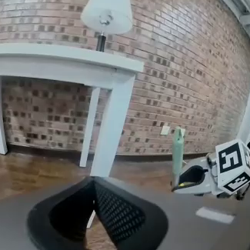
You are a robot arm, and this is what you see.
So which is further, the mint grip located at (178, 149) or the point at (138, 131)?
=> The point at (138, 131).
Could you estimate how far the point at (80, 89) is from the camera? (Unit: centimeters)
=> 78.0 cm.
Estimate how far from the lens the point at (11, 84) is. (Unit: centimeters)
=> 55.8 cm.
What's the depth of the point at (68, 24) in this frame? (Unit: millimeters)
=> 584 mm.
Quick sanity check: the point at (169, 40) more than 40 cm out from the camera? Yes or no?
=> Yes.
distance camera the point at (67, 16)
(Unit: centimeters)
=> 55.7 cm.
